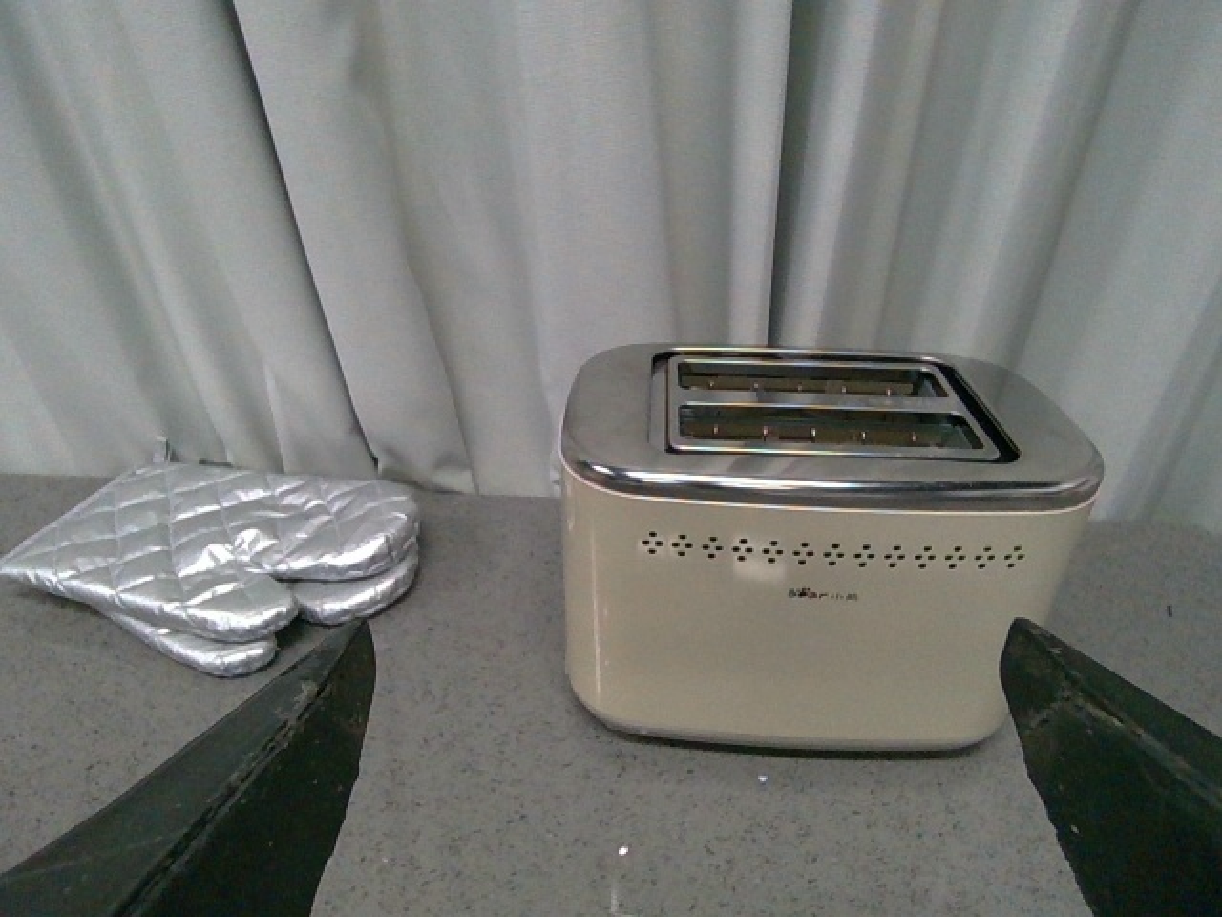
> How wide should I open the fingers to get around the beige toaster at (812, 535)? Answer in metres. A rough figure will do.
0.23 metres
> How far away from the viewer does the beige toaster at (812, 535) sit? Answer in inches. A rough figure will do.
13 inches
